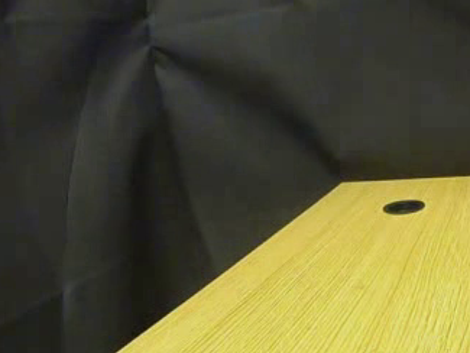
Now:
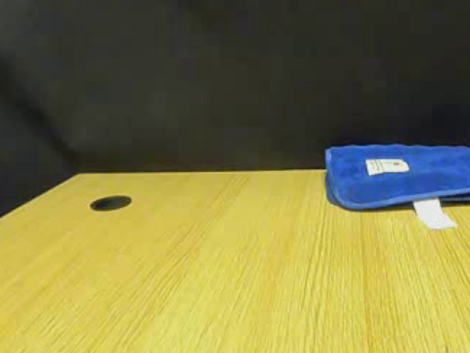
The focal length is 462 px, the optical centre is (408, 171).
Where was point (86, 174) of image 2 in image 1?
[351, 182]
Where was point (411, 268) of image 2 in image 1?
out of view
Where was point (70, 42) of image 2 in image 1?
[334, 53]
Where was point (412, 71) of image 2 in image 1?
out of view
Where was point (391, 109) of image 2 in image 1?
out of view
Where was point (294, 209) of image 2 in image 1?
out of view
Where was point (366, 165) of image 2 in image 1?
out of view
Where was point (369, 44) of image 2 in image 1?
out of view
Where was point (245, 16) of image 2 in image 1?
out of view
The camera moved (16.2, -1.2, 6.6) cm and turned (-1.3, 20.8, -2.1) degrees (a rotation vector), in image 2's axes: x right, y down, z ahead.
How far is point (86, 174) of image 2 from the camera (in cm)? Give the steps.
In image 1: (351, 182)
Lens distortion: too large to triangulate
Estimated depth ≈ 64.0 cm
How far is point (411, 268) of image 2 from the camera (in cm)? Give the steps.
In image 1: out of view, so can't triangulate
Estimated depth ≈ 39.3 cm
